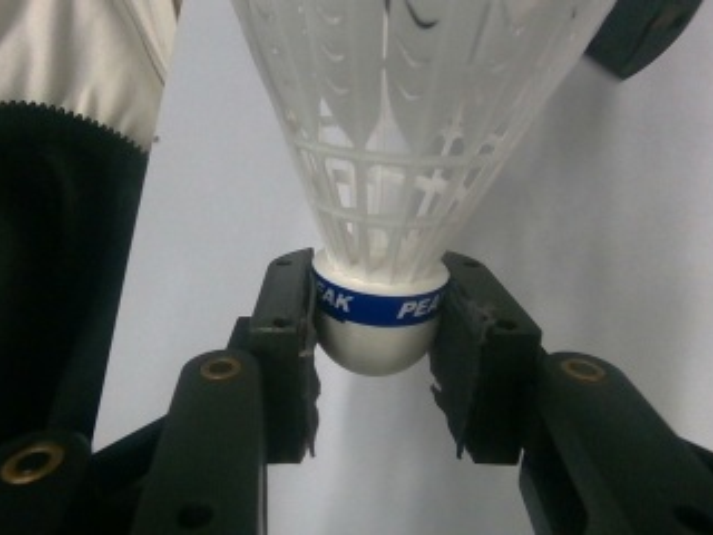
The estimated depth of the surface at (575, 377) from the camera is 7.0 cm.
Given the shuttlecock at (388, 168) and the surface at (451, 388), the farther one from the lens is the surface at (451, 388).
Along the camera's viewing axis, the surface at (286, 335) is 7.1 cm out.
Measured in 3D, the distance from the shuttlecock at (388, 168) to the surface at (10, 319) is 17.1 cm.
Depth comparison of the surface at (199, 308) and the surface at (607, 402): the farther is the surface at (199, 308).
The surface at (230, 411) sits 6.0 cm from the camera.
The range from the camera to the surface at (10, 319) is 16.7 cm.
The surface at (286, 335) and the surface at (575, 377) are 4.1 cm apart.
